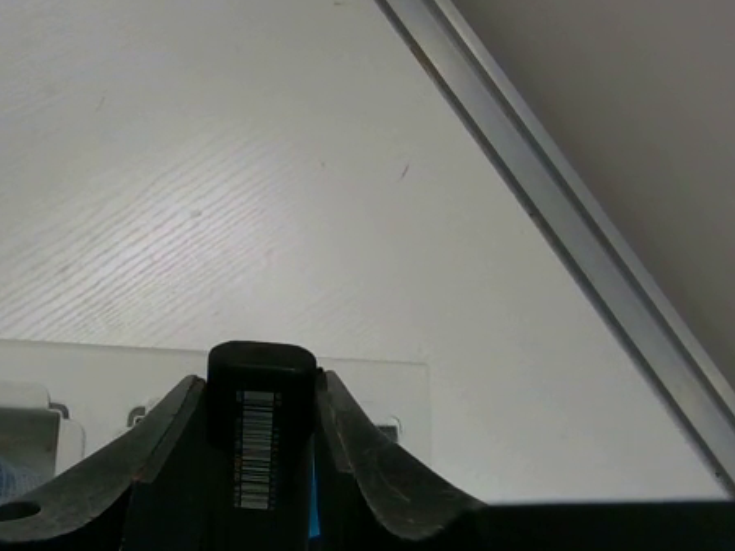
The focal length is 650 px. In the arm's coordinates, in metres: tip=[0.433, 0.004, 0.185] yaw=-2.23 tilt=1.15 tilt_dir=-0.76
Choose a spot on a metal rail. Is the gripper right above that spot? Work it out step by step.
Metal rail: at (543, 186)
Where the gripper would land: (262, 387)
Gap right in the picture ~ 0.199 m
Gap up in the picture ~ 0.144 m
Picture right, in the arm's axes = (cos(yaw), sin(yaw)) = (cos(-2.23), sin(-2.23)) = (-0.612, -0.790)
Picture up, in the arm's axes = (-sin(yaw), cos(yaw)) = (0.790, -0.612)
Move = gap right * picture right + gap up * picture up = 0.199 * (-0.612, -0.790) + 0.144 * (0.790, -0.612) = (-0.008, -0.245) m
Target = tip + move = (0.433, 0.004) + (-0.008, -0.245) = (0.425, -0.241) m
Distance to move = sqrt((-0.008)**2 + (-0.245)**2) = 0.245 m
Lined up (within 0.02 m)? 0.245 >= 0.02, so no
